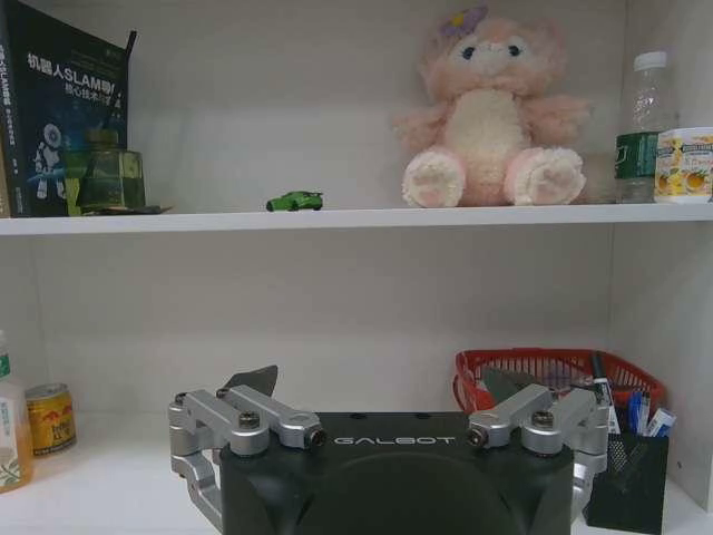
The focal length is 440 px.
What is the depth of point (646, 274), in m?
0.594
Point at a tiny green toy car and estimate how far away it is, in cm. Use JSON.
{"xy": [293, 201], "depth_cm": 51.8}
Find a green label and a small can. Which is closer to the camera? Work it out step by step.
Green label: at (635, 147), depth ≈ 52.6 cm
Small can: at (50, 409), depth ≈ 62.6 cm
Comparison: 52.6 < 62.6
Closer: green label
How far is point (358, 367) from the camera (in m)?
0.734
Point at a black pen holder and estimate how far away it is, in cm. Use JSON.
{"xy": [627, 495], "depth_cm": 45.6}
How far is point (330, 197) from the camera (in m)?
0.697
